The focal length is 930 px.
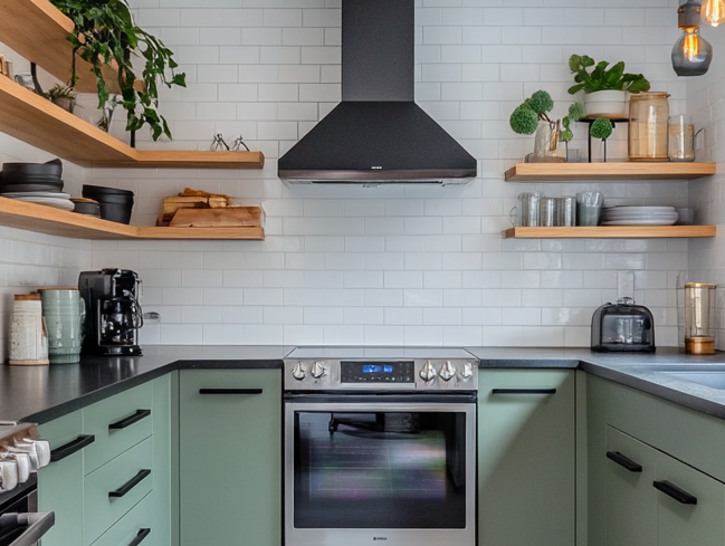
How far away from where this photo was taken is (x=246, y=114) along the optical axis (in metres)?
4.08

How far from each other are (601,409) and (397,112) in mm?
1482

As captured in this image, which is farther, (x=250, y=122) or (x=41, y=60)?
(x=250, y=122)

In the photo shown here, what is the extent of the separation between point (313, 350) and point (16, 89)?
5.15 feet

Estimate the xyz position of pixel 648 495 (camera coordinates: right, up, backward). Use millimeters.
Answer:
(834, -648, -2671)

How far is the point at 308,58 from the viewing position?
4.07 m

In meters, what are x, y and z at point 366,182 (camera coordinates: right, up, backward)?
(0.02, 0.37, -3.77)

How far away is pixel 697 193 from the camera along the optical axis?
13.0 ft

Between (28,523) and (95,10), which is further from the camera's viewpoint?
(95,10)

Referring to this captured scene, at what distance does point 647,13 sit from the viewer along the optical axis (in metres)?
4.04

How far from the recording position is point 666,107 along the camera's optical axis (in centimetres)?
390

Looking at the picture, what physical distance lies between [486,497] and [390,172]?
4.22 feet

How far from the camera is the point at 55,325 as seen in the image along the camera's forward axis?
10.8ft

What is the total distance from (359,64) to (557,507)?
6.41ft

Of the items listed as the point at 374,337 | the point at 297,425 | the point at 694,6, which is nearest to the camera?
the point at 694,6

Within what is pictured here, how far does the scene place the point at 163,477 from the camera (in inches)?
129

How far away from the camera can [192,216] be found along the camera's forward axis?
387 cm

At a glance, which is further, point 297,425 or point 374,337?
point 374,337

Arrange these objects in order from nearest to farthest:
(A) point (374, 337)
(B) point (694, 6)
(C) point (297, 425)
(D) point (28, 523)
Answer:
(D) point (28, 523) < (B) point (694, 6) < (C) point (297, 425) < (A) point (374, 337)

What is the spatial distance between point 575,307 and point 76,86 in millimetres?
2236

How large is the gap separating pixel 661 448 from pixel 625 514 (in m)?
0.47

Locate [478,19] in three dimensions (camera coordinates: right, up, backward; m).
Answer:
(0.51, 1.11, -4.07)

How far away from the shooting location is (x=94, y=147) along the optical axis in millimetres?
3469
